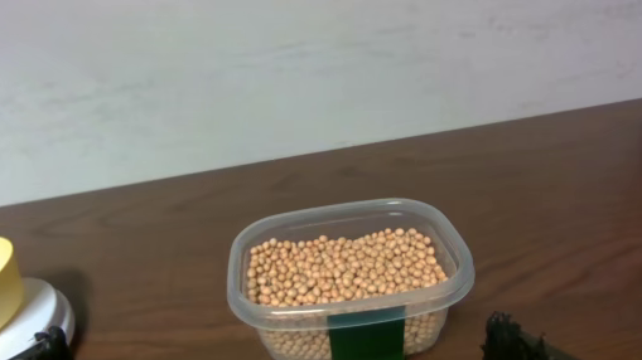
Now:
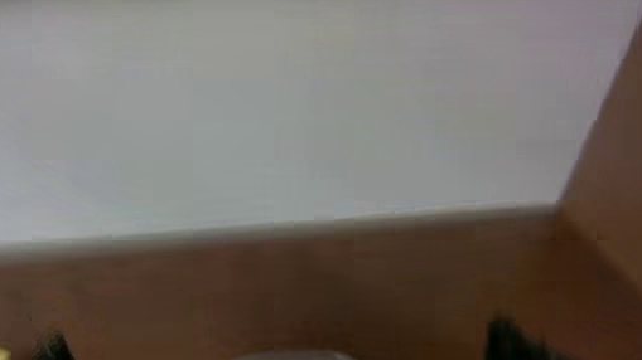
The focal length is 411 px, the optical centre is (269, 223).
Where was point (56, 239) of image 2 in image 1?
[88, 191]
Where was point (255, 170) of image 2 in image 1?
[288, 88]
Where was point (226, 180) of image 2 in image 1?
[258, 104]
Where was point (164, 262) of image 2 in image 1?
[195, 193]
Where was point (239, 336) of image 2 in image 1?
hidden
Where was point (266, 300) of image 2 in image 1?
hidden
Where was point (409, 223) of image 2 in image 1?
[472, 134]
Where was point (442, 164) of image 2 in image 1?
[502, 63]
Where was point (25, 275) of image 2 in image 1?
[54, 218]
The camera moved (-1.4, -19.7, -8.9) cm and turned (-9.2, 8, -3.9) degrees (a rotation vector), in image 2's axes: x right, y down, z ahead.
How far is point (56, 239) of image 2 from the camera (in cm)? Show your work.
Match in image 1: (88, 191)
Lens distortion: small
Without the rotation = (88, 191) rotated by (9.2, -8, 3.9) degrees = (13, 102)
Disparity in y = 102 - 239 = -137 px
Pixels from centre = 102 - 223 = -121 px
Depth = (focal length × move down - pixels from centre × move ahead) / disparity = (411 × (-19.7) - (-121) × (-8.9)) / (-137) = (-8096.7 - 1076.9) / (-137) = -9173.6 / (-137) = 67.0 cm
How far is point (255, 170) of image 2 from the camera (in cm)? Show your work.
Match in image 1: (288, 88)
Lens distortion: small
Without the rotation = (288, 88) rotated by (9.2, -8, 3.9) degrees = (242, 9)
Disparity in y = 9 - 170 = -161 px
Pixels from centre = 9 - 223 = -214 px
Depth = (focal length × move down - pixels from centre × move ahead) / disparity = (411 × (-19.7) - (-214) × (-8.9)) / (-161) = (-8096.7 - 1904.6) / (-161) = -10001.3 / (-161) = 62.1 cm
